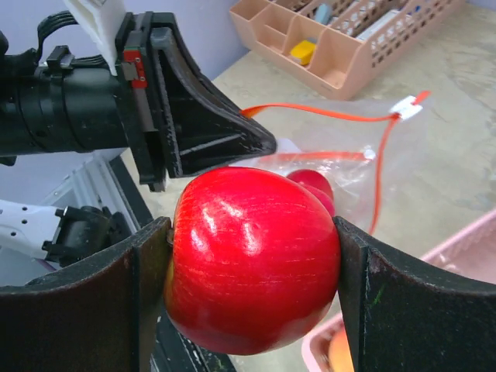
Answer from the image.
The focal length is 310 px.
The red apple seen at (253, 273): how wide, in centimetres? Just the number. 6.2
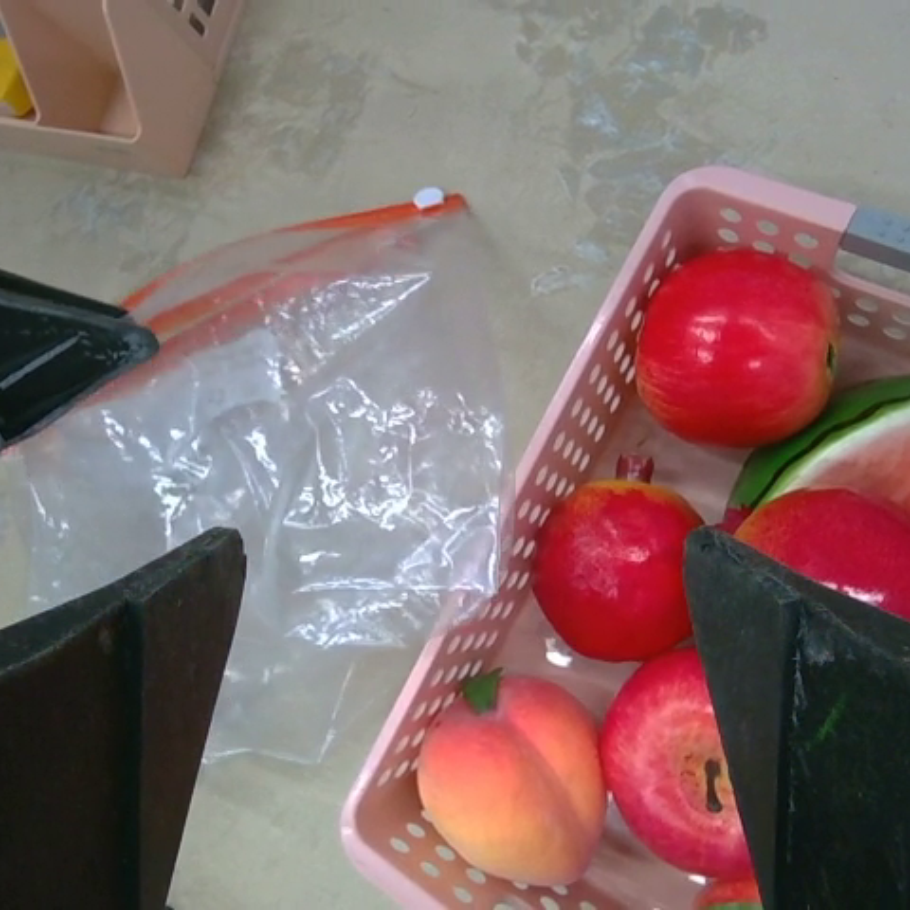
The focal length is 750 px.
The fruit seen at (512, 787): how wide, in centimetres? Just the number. 7.1
